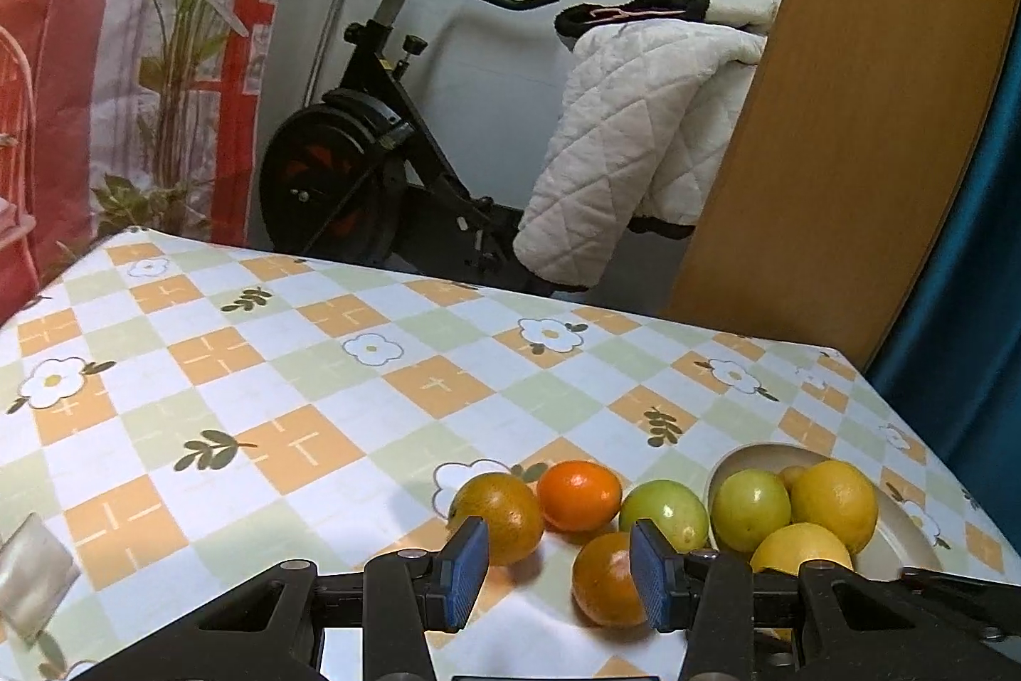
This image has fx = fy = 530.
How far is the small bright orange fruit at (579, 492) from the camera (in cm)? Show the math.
Physical span ≈ 3.6 cm
Opposite edges: (575, 460), (584, 531)
Span in the image = sqrt((584 - 575)^2 + (531 - 460)^2) = 72 px
Distance from the camera = focal length * physical span / span in the image = 530 * 3.6 / 72 = 26.5 cm
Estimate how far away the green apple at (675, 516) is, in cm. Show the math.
Physical span ≈ 4.4 cm
Opposite edges: (626, 498), (708, 528)
Span in the image = sqrt((708 - 626)^2 + (528 - 498)^2) = 87 px
Distance from the camera = focal length * physical span / span in the image = 530 * 4.4 / 87 = 26.8 cm
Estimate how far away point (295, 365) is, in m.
0.32
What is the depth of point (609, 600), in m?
0.21
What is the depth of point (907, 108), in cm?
48.4
